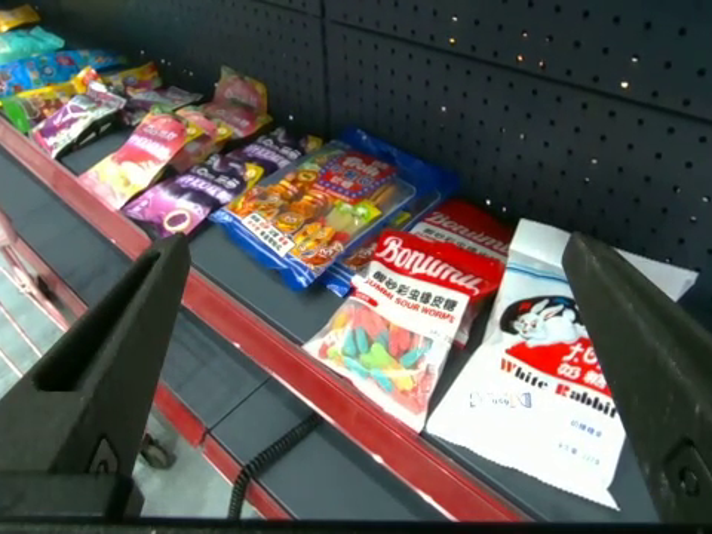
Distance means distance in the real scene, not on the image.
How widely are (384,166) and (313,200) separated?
0.345ft

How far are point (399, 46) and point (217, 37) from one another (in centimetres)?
35.4

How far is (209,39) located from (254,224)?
16.60 inches

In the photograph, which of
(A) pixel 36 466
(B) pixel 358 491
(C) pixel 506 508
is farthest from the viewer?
(B) pixel 358 491

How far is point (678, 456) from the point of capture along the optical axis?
84 millimetres

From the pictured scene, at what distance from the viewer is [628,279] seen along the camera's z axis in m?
0.108

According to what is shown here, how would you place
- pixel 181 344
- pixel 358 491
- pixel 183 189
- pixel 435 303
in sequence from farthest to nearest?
1. pixel 181 344
2. pixel 358 491
3. pixel 183 189
4. pixel 435 303

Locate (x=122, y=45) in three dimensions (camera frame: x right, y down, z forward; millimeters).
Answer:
(-467, -444, 956)

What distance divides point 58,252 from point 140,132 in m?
0.597

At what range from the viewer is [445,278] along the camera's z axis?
43.8 cm

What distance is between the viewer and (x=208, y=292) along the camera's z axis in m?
0.505

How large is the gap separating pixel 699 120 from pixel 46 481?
493mm

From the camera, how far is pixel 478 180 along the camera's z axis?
586mm

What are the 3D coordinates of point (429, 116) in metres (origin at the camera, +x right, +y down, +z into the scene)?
(0.085, -0.177, 0.578)

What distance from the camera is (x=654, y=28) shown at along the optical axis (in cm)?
39.0

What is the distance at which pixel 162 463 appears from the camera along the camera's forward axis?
86.0 cm

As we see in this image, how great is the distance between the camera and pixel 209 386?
0.877 m

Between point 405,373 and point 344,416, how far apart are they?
68mm

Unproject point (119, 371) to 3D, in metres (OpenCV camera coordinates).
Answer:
(-0.043, 0.019, 0.086)

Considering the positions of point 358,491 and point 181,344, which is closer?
point 358,491

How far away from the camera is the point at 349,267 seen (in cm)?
49.8

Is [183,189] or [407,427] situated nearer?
[407,427]

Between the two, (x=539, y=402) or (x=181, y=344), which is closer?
(x=539, y=402)
